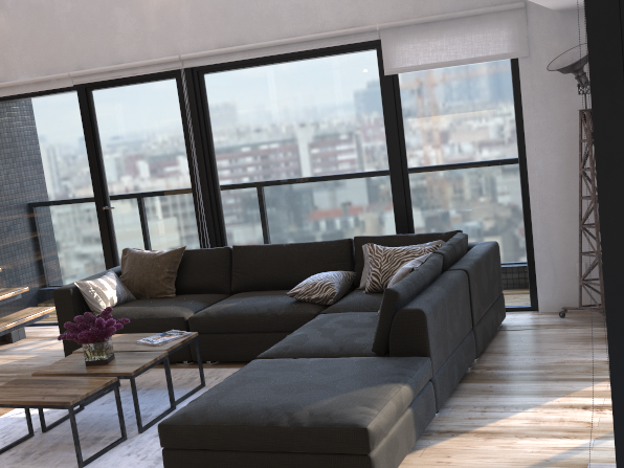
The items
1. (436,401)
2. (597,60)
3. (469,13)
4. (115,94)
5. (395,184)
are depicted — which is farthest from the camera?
(115,94)

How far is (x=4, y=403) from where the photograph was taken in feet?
15.5

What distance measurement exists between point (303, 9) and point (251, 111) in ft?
2.91

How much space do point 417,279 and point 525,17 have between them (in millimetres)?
2340

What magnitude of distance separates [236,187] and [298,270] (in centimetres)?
112

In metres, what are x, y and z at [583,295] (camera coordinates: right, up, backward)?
(1.90, -0.43, -6.47)

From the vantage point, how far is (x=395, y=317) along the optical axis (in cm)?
467

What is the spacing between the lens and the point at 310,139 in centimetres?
712

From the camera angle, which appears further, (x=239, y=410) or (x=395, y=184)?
(x=395, y=184)

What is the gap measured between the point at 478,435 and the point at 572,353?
1.39 metres

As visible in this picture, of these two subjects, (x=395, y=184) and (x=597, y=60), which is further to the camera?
(x=395, y=184)

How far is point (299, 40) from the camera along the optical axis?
6882 mm

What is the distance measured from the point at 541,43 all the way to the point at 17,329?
479 centimetres

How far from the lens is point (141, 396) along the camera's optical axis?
572 cm

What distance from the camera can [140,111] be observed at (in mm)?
7630

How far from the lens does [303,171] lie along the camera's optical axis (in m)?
7.19

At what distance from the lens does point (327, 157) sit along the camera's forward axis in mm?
7096

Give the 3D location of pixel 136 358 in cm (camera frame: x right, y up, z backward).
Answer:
(-99, -71, -525)

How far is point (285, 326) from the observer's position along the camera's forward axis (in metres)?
5.99

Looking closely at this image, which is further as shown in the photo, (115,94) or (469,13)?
(115,94)

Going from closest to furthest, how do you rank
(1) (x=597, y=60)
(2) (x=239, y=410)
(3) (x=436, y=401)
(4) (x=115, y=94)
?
1. (1) (x=597, y=60)
2. (2) (x=239, y=410)
3. (3) (x=436, y=401)
4. (4) (x=115, y=94)

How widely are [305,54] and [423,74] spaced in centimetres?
91

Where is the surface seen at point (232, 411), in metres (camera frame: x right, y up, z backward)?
(-0.35, -0.78, -4.03)
